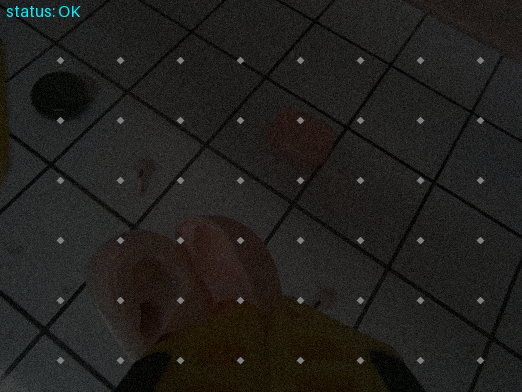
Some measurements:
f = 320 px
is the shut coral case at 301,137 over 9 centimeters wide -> No
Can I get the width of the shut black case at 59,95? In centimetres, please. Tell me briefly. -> I'd put it at 4.9 centimeters.
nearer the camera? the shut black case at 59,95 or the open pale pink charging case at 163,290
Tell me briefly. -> Going with the open pale pink charging case.
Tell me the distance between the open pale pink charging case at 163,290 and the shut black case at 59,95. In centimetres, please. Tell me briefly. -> It comes to 28.9 centimeters.
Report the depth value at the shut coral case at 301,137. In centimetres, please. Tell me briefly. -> It's roughly 29.4 centimeters from the lens.
